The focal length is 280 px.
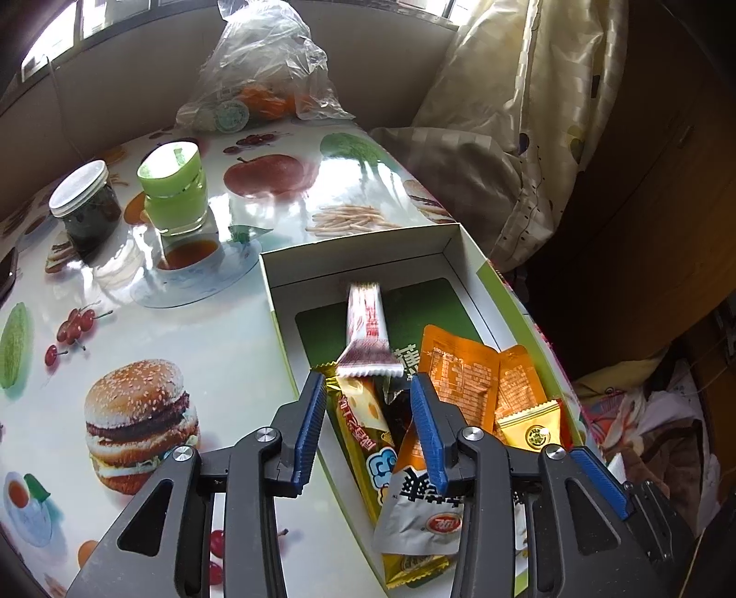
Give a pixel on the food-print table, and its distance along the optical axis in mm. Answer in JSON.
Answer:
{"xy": [138, 322], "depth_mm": 149}

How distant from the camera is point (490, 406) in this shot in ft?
0.46

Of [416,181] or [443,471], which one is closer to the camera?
[443,471]

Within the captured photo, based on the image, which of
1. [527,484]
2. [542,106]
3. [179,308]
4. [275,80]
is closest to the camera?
[527,484]

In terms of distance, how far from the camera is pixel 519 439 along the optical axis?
12.0cm

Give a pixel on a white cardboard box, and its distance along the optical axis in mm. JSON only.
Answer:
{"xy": [359, 249], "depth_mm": 180}

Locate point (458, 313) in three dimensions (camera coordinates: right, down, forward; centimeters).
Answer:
(6.8, 0.3, 19.9)

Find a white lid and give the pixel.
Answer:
[79,185]

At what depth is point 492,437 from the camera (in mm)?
74

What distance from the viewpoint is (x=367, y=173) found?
0.27 metres

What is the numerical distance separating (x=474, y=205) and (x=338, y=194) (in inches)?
13.28

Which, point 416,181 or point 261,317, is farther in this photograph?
point 416,181

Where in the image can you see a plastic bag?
(262, 74)

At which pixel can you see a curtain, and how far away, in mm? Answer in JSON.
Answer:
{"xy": [506, 115], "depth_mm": 413}

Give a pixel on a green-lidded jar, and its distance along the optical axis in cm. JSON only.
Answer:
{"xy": [173, 189], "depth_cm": 15.5}

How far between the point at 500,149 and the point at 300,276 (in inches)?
19.31

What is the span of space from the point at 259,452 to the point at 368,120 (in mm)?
606

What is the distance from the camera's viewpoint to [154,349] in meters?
0.14

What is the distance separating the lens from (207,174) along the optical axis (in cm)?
23.6

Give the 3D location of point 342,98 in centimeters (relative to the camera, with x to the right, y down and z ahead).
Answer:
(-4.6, -40.2, 43.1)

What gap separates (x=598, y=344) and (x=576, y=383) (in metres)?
0.14

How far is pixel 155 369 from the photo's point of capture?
138 mm

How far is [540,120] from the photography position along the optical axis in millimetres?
347
